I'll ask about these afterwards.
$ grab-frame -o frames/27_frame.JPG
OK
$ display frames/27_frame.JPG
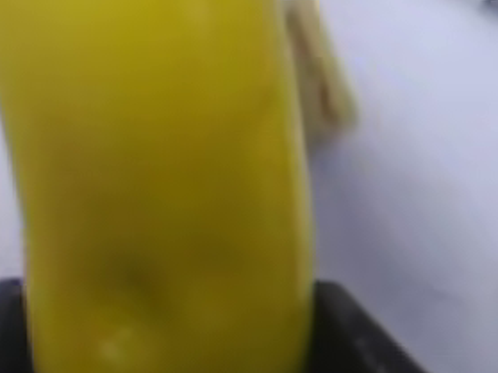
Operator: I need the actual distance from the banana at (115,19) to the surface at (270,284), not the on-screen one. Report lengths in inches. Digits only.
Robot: 1.2
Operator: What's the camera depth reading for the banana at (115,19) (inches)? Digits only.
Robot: 3.0
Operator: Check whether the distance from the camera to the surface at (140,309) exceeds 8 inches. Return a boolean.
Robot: false
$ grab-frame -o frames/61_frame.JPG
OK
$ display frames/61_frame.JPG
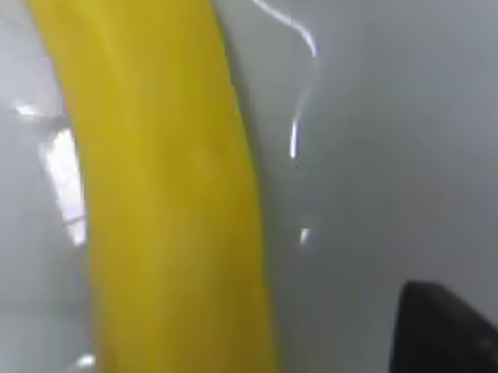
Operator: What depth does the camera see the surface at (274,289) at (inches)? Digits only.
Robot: 7.8
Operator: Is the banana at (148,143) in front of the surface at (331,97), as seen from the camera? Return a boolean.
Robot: true
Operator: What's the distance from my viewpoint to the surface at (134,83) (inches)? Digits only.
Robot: 6.6
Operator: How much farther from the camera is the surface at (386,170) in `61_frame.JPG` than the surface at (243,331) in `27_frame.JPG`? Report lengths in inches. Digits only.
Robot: 3.9
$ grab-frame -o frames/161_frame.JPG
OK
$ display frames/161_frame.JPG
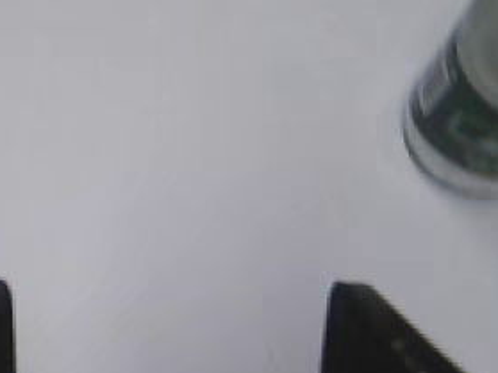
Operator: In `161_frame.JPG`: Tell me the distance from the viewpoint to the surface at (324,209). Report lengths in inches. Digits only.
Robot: 13.4
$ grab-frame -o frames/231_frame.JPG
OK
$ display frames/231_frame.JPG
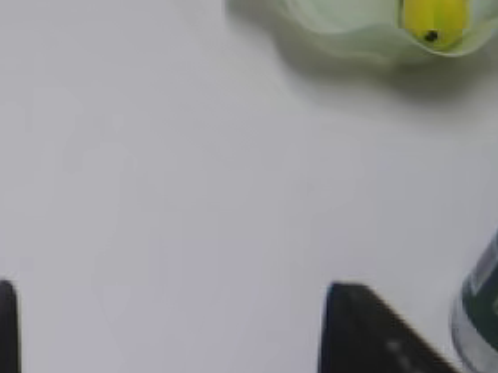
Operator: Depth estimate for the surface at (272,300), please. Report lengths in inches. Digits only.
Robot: 16.1
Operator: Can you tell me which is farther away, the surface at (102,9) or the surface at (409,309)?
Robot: surface at (102,9)
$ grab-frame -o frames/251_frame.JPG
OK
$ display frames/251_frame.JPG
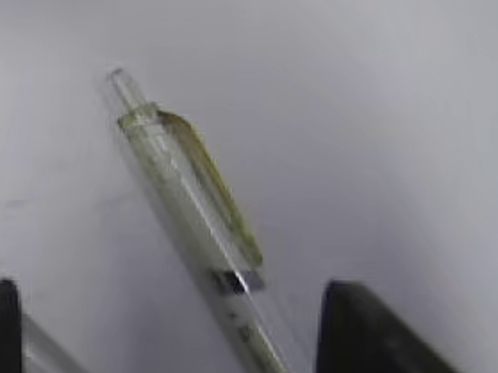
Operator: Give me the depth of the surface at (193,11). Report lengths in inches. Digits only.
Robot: 8.7
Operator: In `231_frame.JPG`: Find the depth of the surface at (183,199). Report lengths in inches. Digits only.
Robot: 17.3
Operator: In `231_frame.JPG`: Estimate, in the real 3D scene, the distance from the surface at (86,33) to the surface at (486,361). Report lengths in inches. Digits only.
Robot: 10.9
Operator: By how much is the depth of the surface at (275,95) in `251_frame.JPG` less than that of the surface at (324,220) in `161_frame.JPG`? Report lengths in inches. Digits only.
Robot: 4.4
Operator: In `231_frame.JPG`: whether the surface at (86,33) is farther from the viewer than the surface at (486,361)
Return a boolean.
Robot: true
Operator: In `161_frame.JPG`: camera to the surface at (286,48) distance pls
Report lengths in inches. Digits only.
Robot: 14.2
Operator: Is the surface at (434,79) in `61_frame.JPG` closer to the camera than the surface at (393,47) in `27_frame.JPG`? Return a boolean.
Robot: true
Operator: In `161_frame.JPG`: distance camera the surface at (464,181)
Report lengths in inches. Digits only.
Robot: 12.9
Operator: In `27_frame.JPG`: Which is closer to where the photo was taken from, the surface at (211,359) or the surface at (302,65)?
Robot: surface at (211,359)
